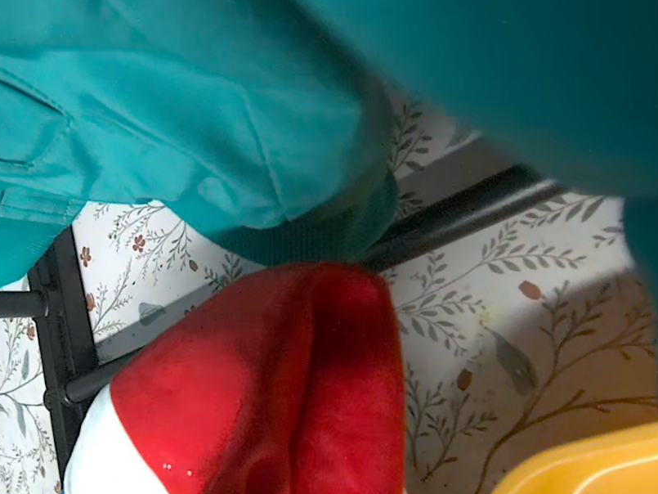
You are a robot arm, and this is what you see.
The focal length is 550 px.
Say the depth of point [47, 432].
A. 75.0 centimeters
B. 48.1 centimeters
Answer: B. 48.1 centimeters
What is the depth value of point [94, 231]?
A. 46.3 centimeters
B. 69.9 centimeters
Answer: A. 46.3 centimeters
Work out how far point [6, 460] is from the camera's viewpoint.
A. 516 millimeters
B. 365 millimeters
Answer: A. 516 millimeters
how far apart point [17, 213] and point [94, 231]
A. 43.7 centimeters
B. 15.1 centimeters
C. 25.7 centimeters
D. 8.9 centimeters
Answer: C. 25.7 centimeters
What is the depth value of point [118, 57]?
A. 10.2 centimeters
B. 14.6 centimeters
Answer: A. 10.2 centimeters
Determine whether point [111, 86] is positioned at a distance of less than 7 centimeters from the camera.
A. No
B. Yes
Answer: A. No
